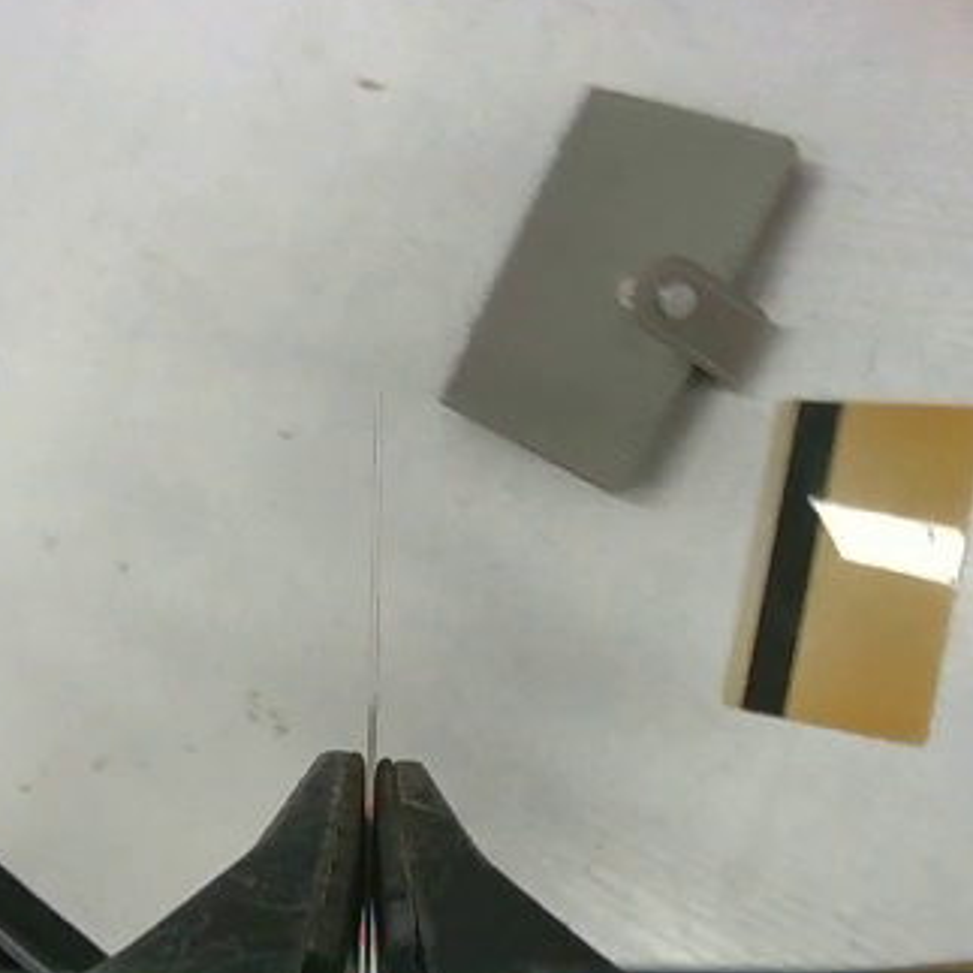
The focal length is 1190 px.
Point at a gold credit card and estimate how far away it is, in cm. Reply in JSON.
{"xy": [869, 489], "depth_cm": 30.4}
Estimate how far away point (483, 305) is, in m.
0.370
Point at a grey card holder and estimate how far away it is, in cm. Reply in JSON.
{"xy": [582, 329], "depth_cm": 34.5}
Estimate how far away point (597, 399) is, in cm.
34.0
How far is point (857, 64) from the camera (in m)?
0.319
